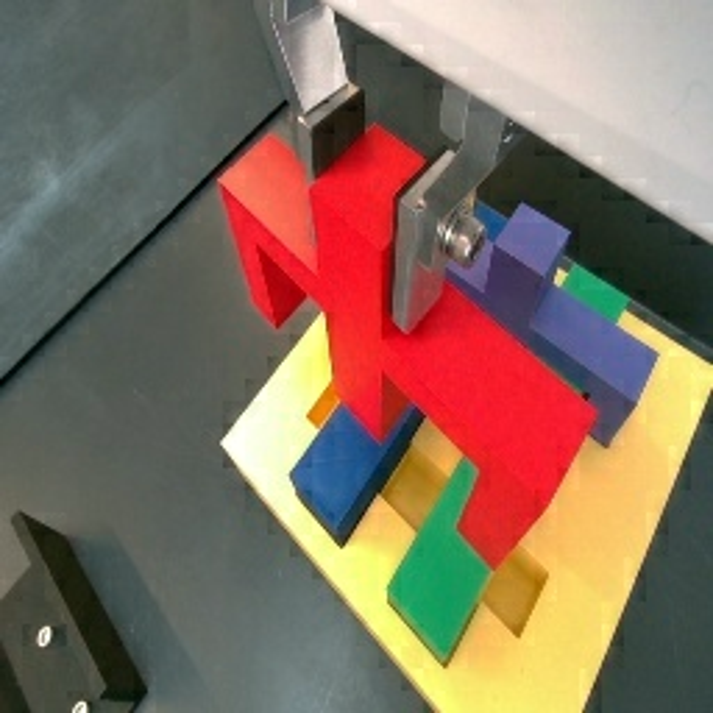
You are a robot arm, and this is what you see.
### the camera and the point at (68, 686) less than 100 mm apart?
no

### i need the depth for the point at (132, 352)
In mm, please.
Approximately 397 mm.

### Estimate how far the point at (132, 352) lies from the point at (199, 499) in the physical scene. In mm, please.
It comes to 135 mm.

